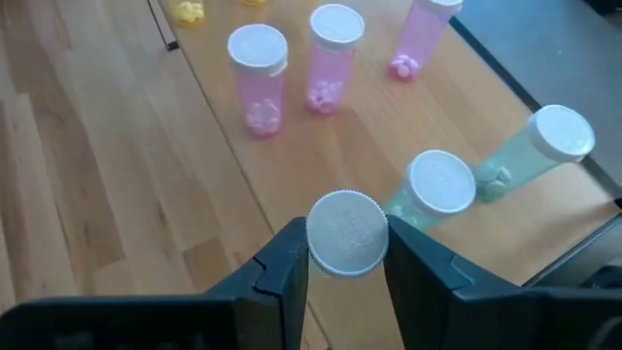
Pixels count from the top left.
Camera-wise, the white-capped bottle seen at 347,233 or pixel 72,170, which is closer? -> the white-capped bottle seen at 347,233
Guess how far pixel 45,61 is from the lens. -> 14.6 inches
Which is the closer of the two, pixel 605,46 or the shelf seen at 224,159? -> the shelf seen at 224,159
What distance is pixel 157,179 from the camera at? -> 12.8 inches
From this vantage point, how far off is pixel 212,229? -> 12.2 inches
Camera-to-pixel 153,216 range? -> 12.2 inches
